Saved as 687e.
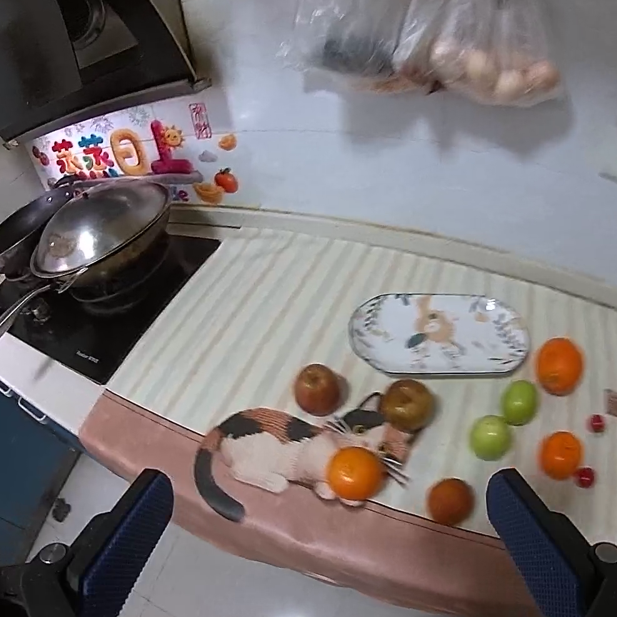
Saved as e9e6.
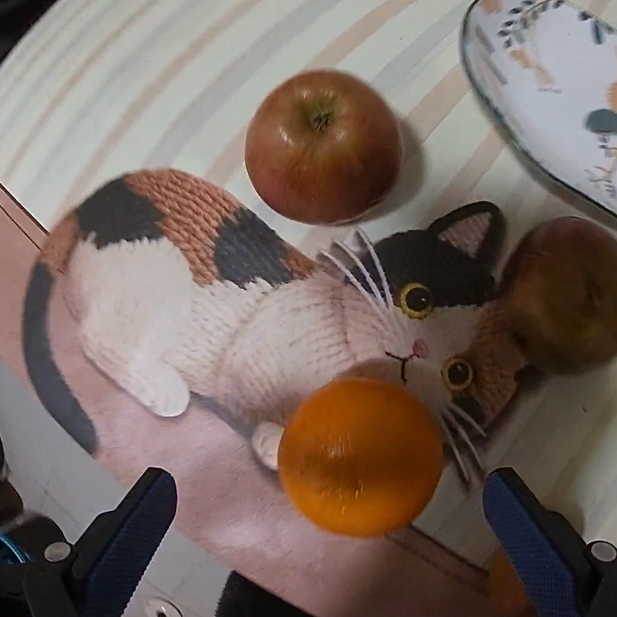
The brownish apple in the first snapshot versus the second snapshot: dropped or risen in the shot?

Dropped

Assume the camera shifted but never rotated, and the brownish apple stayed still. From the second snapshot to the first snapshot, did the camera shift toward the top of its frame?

Yes

